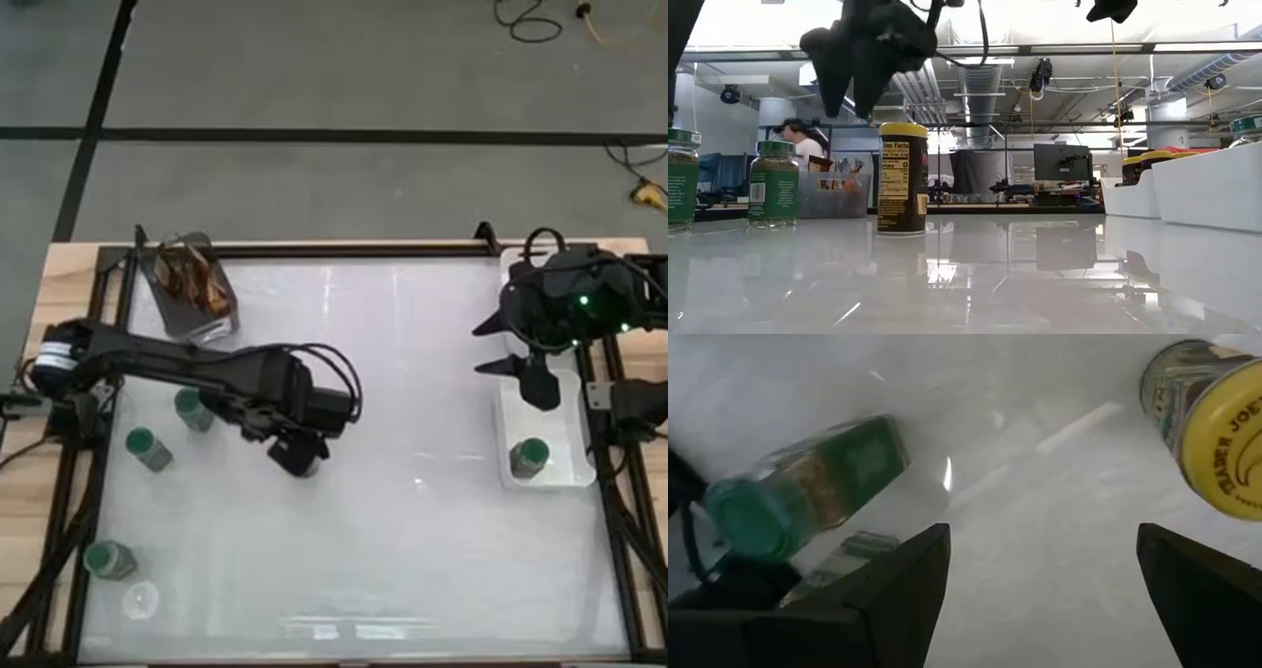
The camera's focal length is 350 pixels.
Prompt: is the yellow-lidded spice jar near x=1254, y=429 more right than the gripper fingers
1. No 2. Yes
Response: 2

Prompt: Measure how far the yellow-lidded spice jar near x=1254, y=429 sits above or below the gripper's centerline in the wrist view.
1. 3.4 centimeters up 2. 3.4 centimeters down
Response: 1

